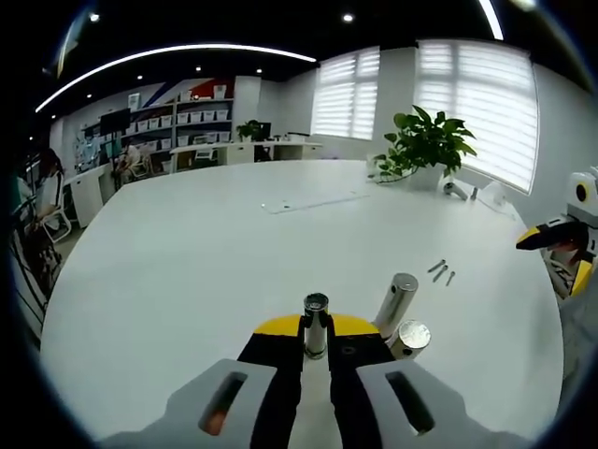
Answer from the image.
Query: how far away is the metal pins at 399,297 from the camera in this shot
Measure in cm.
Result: 11.9
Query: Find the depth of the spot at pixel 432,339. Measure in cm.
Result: 13.9
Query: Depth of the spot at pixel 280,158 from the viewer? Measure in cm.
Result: 378.7
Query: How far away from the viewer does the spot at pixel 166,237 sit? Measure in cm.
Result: 25.3
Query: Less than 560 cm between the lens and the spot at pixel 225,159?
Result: yes
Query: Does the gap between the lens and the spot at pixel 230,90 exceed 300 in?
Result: no
